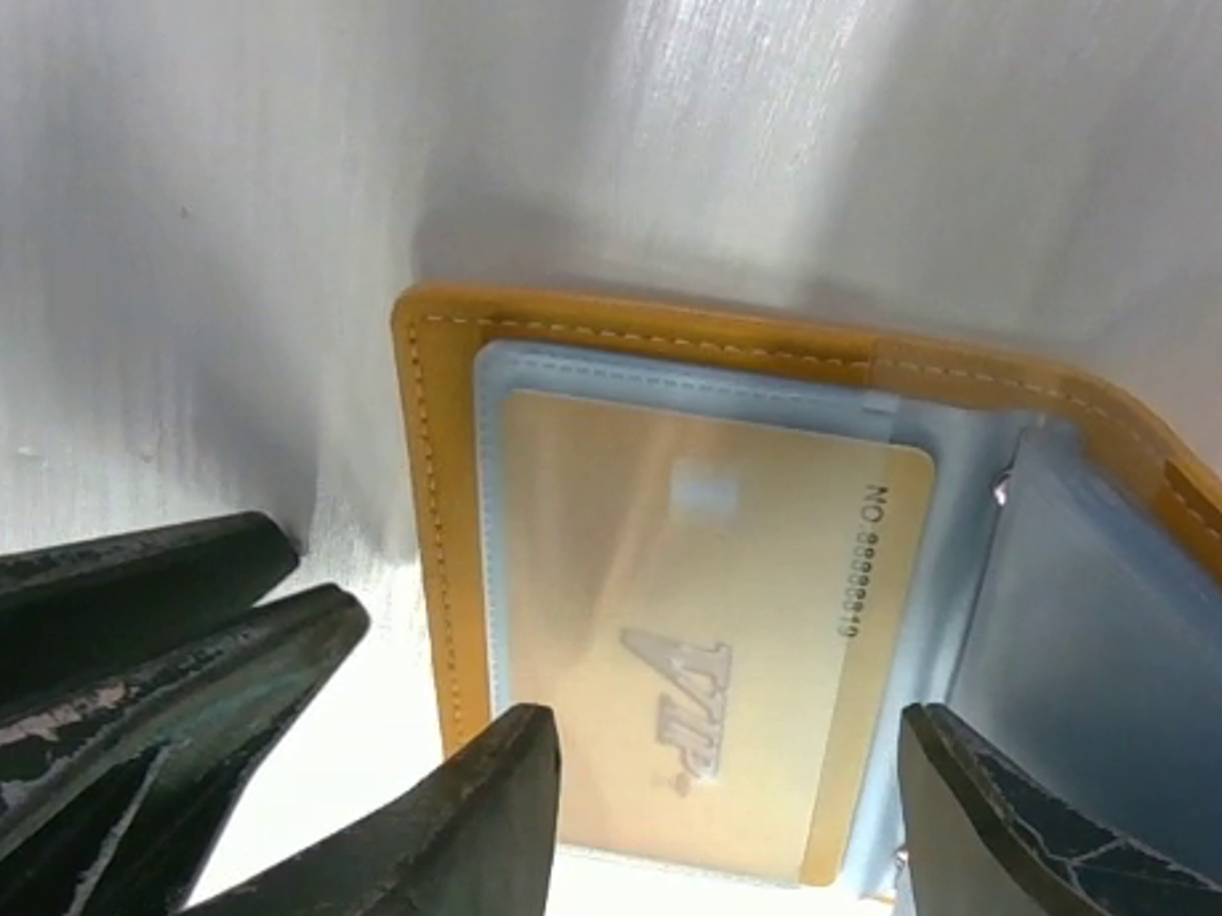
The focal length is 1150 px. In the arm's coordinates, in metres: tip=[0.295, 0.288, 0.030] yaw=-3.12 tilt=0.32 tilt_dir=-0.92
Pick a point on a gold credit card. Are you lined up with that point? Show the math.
Gold credit card: at (706, 539)
Spot straight below the gripper: (746, 652)
Offset right in the image ≈ -0.005 m
Offset up in the image ≈ 0.019 m
Image right, in the arm's axes = (cos(yaw), sin(yaw)) = (cos(-3.12), sin(-3.12)) = (-1.000, -0.022)
Image up, in the arm's axes = (-sin(yaw), cos(yaw)) = (0.022, -1.000)
Move = offset right × image right + offset up × image up = -0.005 × (-1.000, -0.022) + 0.019 × (0.022, -1.000) = (0.005, -0.019) m
Target = tip + move = (0.295, 0.288) + (0.005, -0.019) = (0.300, 0.269) m
Distance to move = √(0.005² + (-0.019)²) = 0.01965 m
Lined up (within 0.02 m)? 0.01965 < 0.02, so yes
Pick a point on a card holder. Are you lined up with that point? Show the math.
Card holder: at (669, 451)
Spot straight below the gripper: (746, 652)
Offset right in the image ≈ -0.009 m
Offset up in the image ≈ 0.032 m
Image right, in the arm's axes = (cos(yaw), sin(yaw)) = (cos(-3.12), sin(-3.12)) = (-1.000, -0.022)
Image up, in the arm's axes = (-sin(yaw), cos(yaw)) = (0.022, -1.000)
Move = offset right × image right + offset up × image up = -0.009 × (-1.000, -0.022) + 0.032 × (0.022, -1.000) = (0.010, -0.032) m
Target = tip + move = (0.295, 0.288) + (0.010, -0.032) = (0.305, 0.256) m
Distance to move = √(0.010² + (-0.032)²) = 0.034 m
Lined up (within 0.02 m)? 0.034 ≥ 0.02, so no
